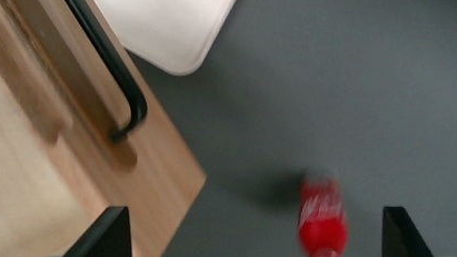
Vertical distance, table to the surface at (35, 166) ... 27.8 centimeters
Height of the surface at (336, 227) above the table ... 12.8 centimeters
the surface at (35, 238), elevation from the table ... 25.5 centimeters
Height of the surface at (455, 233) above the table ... 0.0 centimeters
